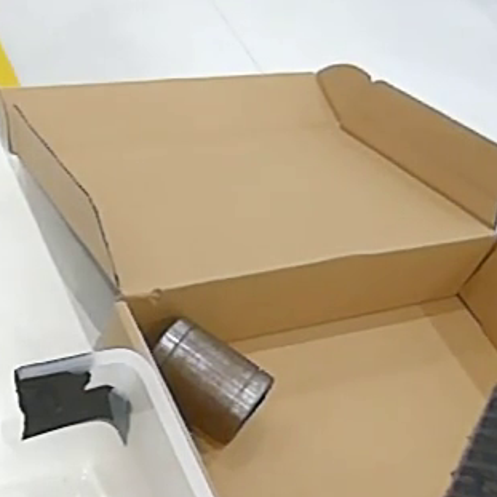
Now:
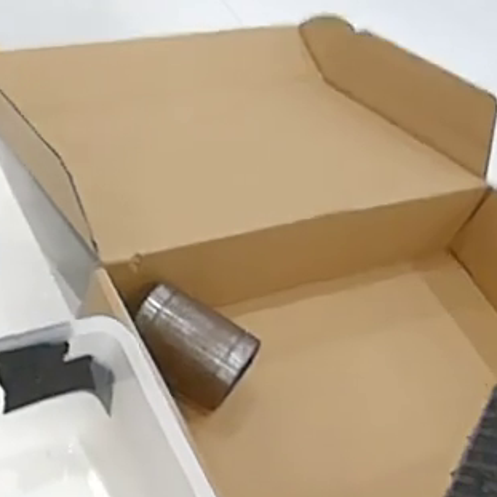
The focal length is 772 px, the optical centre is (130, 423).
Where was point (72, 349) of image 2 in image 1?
[93, 378]
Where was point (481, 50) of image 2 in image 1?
[492, 103]
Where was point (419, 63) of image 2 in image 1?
[434, 115]
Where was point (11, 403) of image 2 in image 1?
[31, 429]
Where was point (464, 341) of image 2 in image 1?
[470, 384]
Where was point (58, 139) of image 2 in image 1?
[83, 174]
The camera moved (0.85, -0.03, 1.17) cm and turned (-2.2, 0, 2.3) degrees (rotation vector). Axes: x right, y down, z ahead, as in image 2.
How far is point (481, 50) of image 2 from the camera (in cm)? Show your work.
Same point in image 1: (492, 103)
Lens distortion: too large to triangulate
Estimated depth ≈ 189.2 cm
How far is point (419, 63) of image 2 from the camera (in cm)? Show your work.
Same point in image 1: (434, 115)
Lens distortion: too large to triangulate
Estimated depth ≈ 56.3 cm
